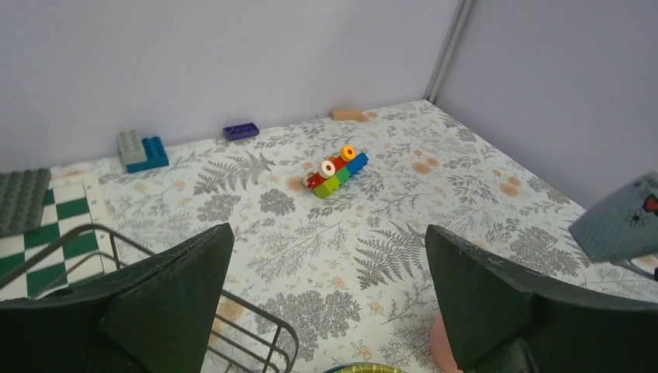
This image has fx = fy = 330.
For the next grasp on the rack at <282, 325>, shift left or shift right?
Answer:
left
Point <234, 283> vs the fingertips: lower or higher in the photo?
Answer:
lower
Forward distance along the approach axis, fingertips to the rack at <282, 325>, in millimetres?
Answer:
12
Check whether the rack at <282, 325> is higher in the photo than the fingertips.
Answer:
no
